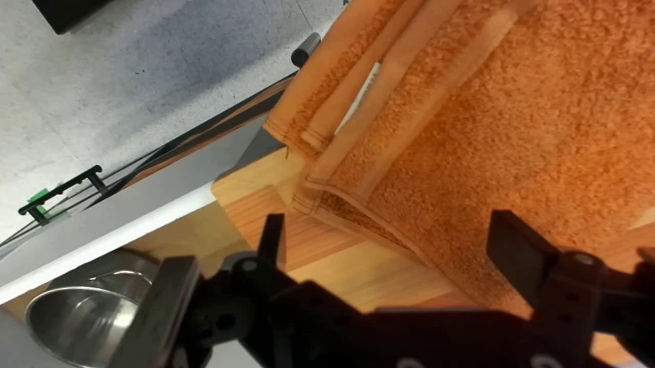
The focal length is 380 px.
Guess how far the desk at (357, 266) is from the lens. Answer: 9.6 in
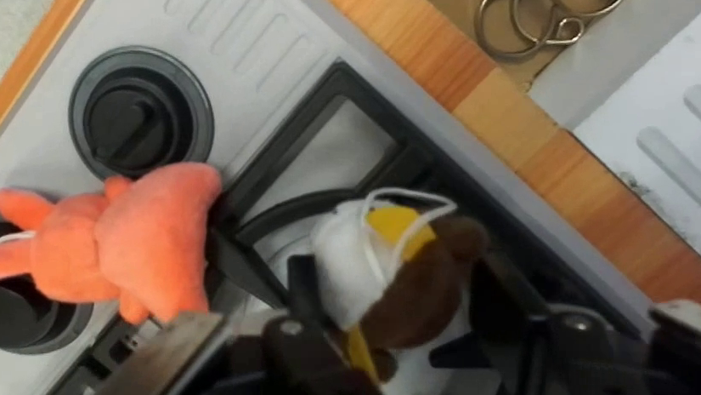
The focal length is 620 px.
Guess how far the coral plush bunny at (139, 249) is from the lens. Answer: 6.9 in
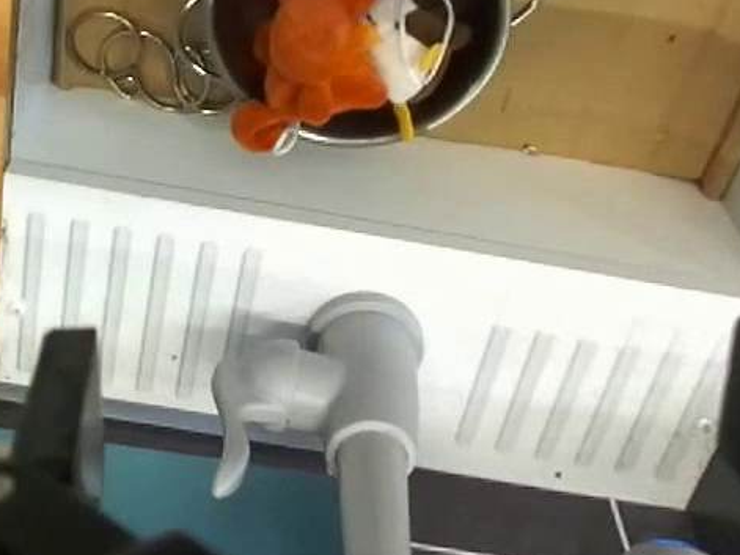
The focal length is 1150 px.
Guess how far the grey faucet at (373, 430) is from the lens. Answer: 16.7 in
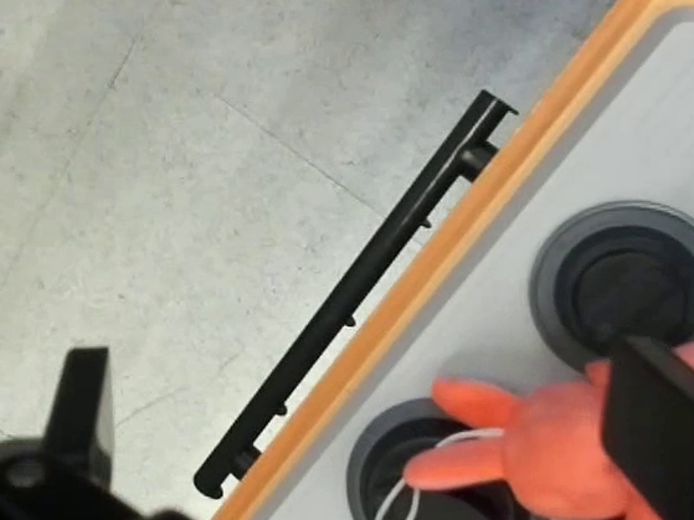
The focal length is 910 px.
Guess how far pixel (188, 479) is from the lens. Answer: 39.0 in
